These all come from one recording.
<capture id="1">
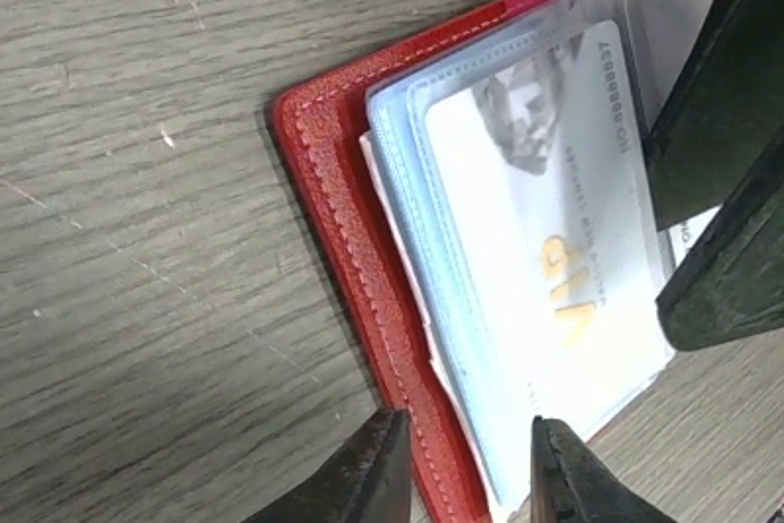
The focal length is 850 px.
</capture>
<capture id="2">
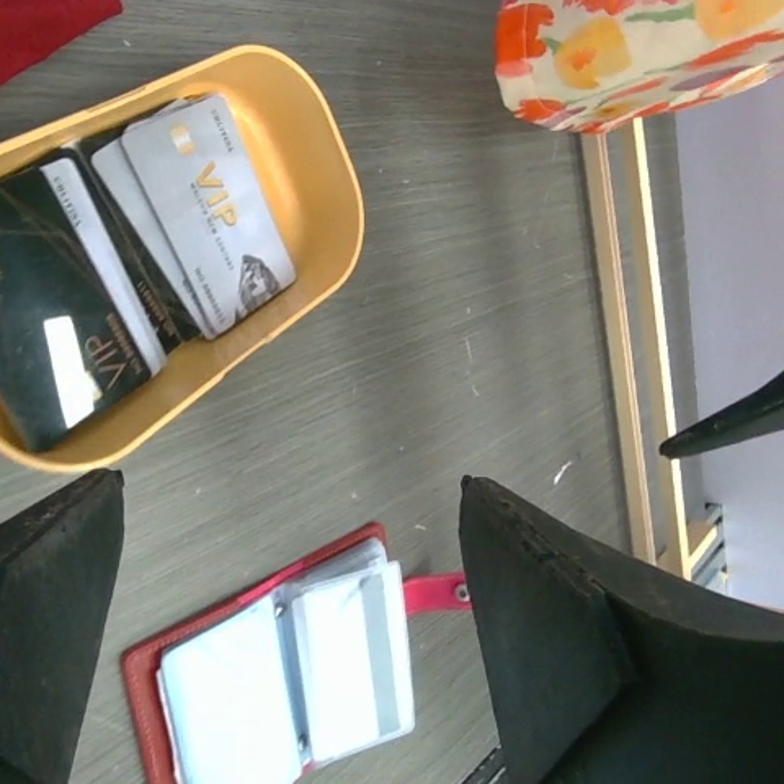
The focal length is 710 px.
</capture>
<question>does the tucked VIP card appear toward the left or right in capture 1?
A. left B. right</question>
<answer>B. right</answer>
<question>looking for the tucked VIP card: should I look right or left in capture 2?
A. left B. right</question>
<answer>A. left</answer>
